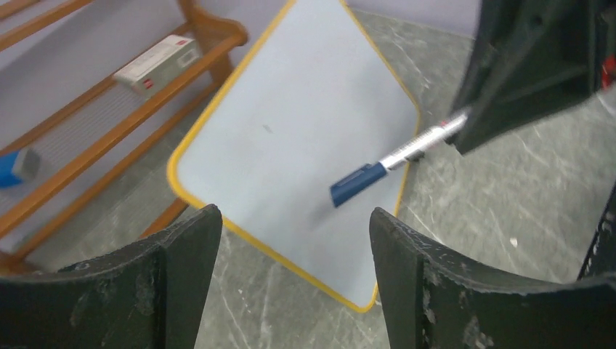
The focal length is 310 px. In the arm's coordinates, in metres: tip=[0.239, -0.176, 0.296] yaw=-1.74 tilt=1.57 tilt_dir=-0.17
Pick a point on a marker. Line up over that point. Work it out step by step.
Marker: pixel (368, 174)
Going straight down, the gripper lands at: (337, 341)
Offset right in the image ≈ 0.041 m
Offset up in the image ≈ 0.052 m
Image right, in the arm's axes = (cos(yaw), sin(yaw)) = (cos(-1.74), sin(-1.74)) = (-0.168, -0.986)
Image up, in the arm's axes = (-sin(yaw), cos(yaw)) = (0.986, -0.168)
Move = offset right · image right + offset up · image up = 0.041 · (-0.168, -0.986) + 0.052 · (0.986, -0.168) = (0.044, -0.049) m
Goal = tip + move = (0.239, -0.176) + (0.044, -0.049) = (0.283, -0.225) m
Distance to move = √(0.044² + (-0.049)²) = 0.066 m
Lined up already (within 0.02 m)? 0.066 ≥ 0.02, so no
